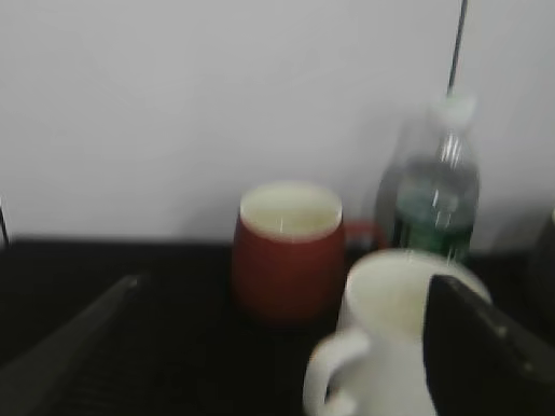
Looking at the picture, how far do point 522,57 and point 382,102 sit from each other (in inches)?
4.46

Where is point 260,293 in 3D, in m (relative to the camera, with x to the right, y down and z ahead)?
(-0.012, 0.061, 0.384)

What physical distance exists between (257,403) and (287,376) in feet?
0.089

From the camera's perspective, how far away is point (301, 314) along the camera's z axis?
1.258 ft

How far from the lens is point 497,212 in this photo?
1.592 feet

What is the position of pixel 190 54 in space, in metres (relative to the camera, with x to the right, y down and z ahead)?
(-0.069, -0.122, 0.413)

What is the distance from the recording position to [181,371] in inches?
13.32

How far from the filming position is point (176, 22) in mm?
400

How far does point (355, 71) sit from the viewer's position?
420mm

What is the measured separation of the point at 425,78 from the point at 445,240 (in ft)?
0.433

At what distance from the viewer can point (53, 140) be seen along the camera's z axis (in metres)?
0.449

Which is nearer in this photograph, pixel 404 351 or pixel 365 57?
pixel 404 351

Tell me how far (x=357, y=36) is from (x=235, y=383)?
0.873 feet

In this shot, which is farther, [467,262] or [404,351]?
[467,262]

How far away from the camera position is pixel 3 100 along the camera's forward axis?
0.431 metres

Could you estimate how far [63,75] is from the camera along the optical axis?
16.60 inches

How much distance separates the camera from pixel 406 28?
404mm

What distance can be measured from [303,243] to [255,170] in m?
0.119

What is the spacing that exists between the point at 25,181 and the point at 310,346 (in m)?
0.289

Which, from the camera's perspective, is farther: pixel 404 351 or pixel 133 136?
pixel 133 136

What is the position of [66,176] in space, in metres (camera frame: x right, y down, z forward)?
(-0.185, -0.028, 0.466)
